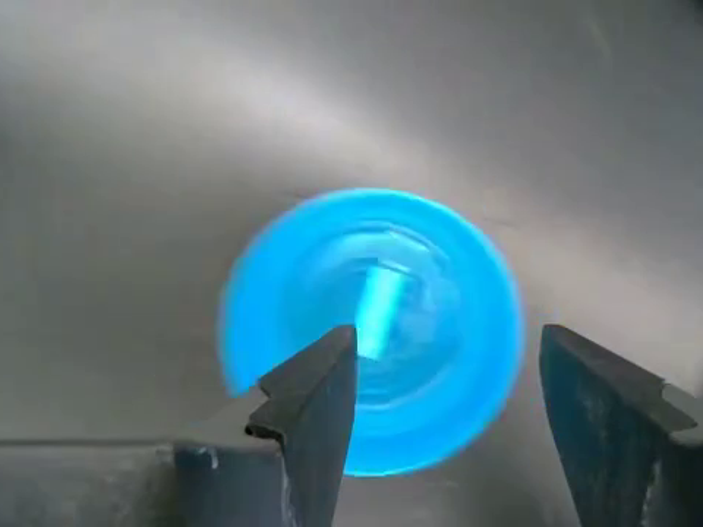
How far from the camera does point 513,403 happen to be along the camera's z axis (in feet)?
0.704

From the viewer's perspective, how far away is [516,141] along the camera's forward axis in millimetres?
210

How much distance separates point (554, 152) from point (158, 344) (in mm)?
200

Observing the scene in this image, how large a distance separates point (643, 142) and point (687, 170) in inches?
0.95

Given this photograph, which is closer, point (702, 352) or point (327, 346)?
point (327, 346)

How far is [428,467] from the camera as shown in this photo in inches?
8.66

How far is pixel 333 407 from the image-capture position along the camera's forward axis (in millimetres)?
82

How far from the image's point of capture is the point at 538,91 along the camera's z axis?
0.682 feet

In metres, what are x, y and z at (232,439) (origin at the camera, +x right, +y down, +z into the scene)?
(-0.014, 0.021, 0.059)

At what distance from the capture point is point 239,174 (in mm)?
221

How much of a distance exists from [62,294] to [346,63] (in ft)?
0.548

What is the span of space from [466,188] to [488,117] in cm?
3.3

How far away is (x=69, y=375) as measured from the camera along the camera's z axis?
0.231 m

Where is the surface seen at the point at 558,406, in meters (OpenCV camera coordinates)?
(0.040, 0.028, 0.090)

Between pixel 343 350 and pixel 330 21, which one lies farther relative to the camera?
pixel 330 21

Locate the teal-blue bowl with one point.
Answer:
[377,330]

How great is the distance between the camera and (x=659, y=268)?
209 millimetres

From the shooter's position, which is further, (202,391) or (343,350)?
(202,391)
